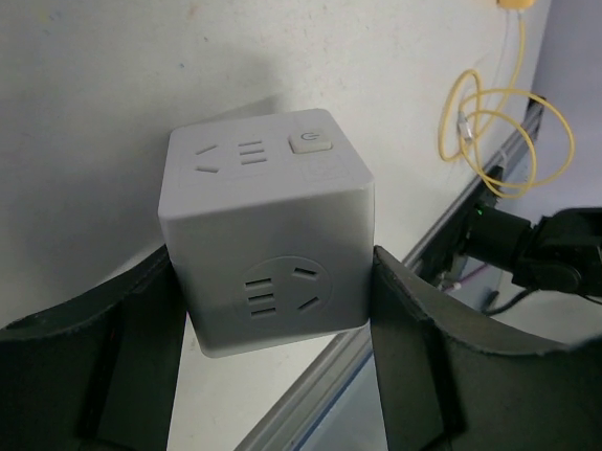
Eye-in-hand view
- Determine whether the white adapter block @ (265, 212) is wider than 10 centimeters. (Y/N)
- N
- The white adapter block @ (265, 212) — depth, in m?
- 0.106 meters
